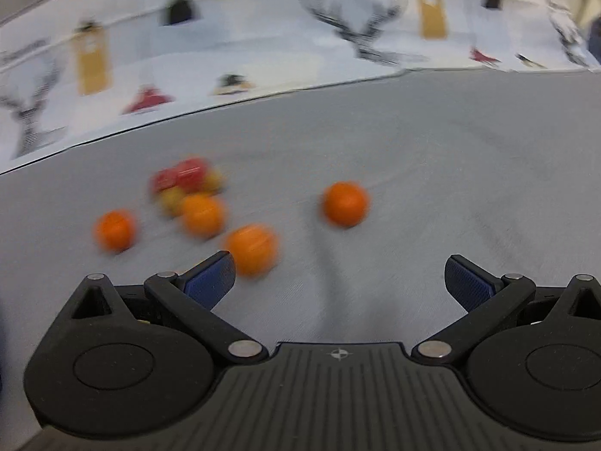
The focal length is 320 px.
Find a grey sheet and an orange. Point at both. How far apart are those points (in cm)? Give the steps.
Grey sheet: pixel (548, 177), depth: about 30.0 cm
Orange: pixel (345, 201), depth: about 24.5 cm
Offset in the image plane: about 22.5 cm
Depth offset = 30.0 - 24.5 = 5.5 cm
Straight-line distance = sqrt(offset in the image plane^2 + depth offset^2) = sqrt(22.5^2 + 5.5^2) = 23.2 cm
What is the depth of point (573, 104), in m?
0.448
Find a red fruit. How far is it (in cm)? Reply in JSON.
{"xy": [192, 170], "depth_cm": 26.6}
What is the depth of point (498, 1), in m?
0.562
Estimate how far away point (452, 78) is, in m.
0.475
